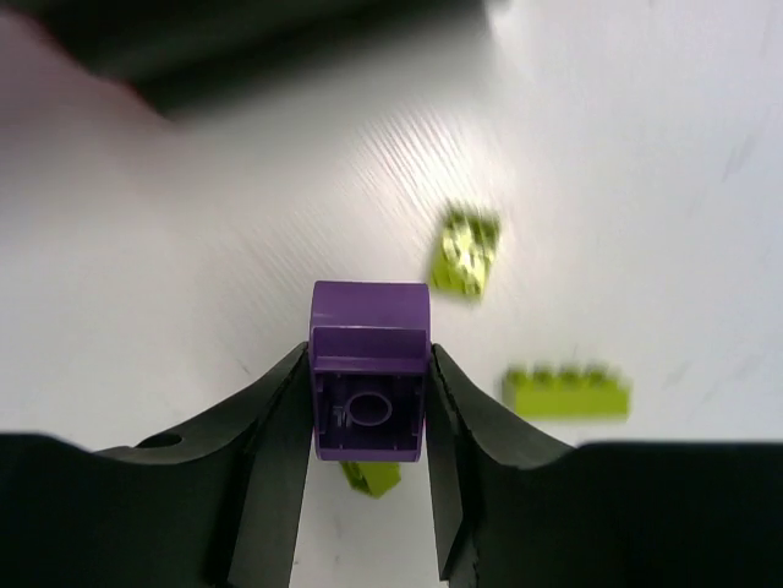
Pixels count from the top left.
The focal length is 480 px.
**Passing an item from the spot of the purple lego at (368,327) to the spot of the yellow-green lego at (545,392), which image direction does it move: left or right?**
Right.

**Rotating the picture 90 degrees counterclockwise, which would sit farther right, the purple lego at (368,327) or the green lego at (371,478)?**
The green lego.

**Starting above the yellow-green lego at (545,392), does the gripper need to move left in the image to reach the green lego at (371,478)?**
Yes.

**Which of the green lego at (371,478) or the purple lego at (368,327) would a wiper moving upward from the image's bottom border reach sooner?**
The green lego.

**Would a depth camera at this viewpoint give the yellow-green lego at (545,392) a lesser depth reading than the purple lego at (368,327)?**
No.

